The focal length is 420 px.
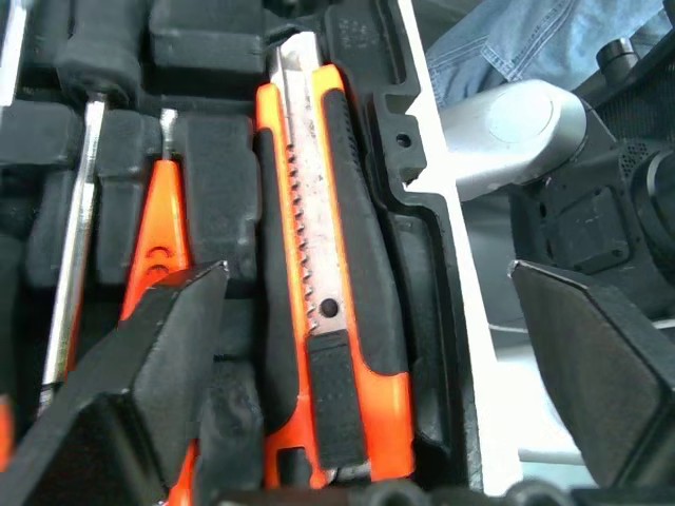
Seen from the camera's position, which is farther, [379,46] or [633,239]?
[633,239]

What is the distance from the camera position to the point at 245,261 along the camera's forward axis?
11.2cm

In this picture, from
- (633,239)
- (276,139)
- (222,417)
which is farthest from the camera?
(633,239)

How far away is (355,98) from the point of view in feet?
0.454

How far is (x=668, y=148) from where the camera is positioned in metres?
0.253

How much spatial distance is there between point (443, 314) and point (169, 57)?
0.116 metres

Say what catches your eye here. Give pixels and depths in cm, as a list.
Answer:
- orange-and-black utility knife (326, 285): 11.0 cm
- short orange tester (159, 242): 10.6 cm

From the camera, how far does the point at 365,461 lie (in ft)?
0.309

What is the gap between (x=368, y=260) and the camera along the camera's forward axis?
0.109 meters

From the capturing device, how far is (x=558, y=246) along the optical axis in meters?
0.282

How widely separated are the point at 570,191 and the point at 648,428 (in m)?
0.250

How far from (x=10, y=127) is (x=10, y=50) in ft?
0.098

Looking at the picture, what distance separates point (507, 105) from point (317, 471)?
0.962ft

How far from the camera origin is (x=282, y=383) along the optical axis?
0.103 m

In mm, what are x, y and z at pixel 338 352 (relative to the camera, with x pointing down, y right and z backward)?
(24, 0, -102)

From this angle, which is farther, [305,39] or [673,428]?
[305,39]

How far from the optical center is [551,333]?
0.085 meters

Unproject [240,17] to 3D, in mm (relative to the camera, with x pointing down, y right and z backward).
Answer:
(-81, -33, -140)
